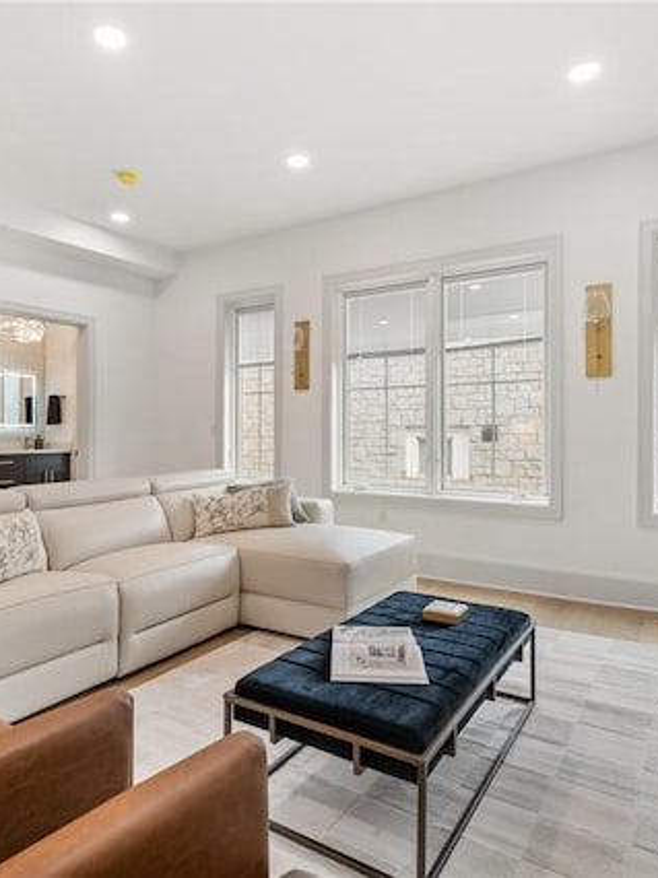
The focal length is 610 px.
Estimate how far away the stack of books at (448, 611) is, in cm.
228.3
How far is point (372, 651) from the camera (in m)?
1.92
